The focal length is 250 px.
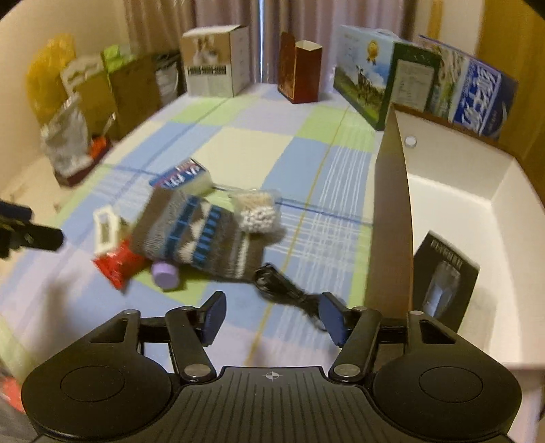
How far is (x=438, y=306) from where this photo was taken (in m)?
0.186

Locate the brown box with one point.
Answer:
(392, 221)

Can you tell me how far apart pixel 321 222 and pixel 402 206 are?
0.455 feet

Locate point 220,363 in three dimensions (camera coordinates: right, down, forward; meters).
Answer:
(-0.046, 0.114, 0.206)

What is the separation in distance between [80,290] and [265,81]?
57.59 inches

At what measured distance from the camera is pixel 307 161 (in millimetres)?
394

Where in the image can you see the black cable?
(290, 290)

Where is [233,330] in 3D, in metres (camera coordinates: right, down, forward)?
(-0.036, 0.089, 0.227)

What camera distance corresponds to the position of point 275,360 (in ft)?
0.686

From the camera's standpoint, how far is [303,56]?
1.456ft

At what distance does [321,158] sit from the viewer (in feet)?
1.308

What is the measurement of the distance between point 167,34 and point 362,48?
1498 millimetres

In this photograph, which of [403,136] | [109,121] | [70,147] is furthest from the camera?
[109,121]

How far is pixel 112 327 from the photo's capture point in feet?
0.239

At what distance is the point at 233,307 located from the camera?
9.57 inches

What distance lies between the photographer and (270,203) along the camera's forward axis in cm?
29.0

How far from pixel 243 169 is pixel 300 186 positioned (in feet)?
0.303

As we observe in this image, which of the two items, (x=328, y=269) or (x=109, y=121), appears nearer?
(x=328, y=269)

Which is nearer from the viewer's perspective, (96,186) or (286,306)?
(286,306)
